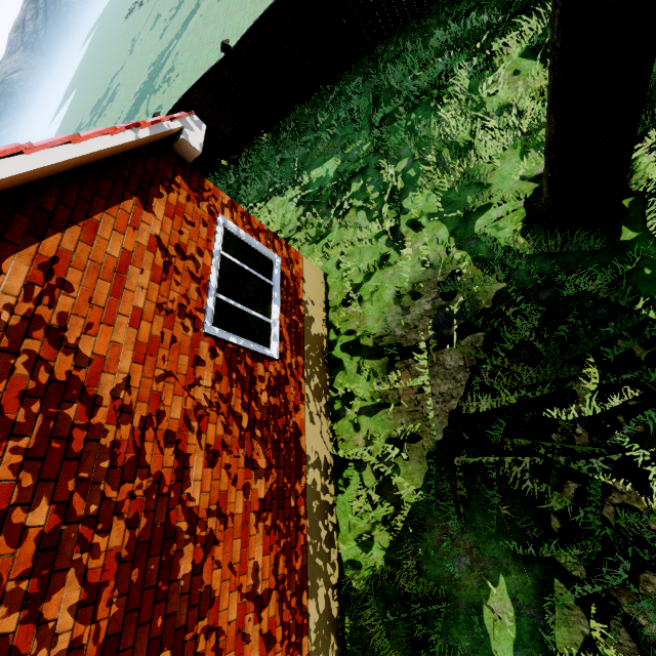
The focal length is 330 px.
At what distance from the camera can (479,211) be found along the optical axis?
578 centimetres

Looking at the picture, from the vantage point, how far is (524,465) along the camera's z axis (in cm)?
408

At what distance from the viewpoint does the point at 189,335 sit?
13.3ft

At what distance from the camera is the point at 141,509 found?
309cm

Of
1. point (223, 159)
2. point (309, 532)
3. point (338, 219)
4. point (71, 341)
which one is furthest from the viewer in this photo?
point (223, 159)

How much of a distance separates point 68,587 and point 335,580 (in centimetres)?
377

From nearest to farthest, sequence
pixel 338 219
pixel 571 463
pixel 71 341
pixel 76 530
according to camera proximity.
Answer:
1. pixel 76 530
2. pixel 71 341
3. pixel 571 463
4. pixel 338 219

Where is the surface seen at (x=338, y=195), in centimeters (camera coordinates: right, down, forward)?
(27, -327, 809)

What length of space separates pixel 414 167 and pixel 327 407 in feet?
17.4

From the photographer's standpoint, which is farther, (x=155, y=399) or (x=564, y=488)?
(x=564, y=488)

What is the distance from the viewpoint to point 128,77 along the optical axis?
32.8 meters

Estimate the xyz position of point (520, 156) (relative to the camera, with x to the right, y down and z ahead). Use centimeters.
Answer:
(334, -298, 570)

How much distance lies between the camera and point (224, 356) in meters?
4.42

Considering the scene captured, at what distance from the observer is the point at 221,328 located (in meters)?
4.54

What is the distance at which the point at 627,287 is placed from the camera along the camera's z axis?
424 cm

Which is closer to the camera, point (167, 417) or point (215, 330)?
point (167, 417)

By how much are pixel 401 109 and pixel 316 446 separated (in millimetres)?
7646

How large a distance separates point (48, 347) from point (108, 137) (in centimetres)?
233

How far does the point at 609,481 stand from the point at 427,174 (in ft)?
18.7

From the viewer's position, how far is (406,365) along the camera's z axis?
5.61 metres

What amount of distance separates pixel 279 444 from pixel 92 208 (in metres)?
3.72

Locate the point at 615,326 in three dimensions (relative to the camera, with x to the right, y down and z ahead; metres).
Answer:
(3.66, -0.02, 4.17)

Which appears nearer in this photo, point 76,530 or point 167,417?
point 76,530
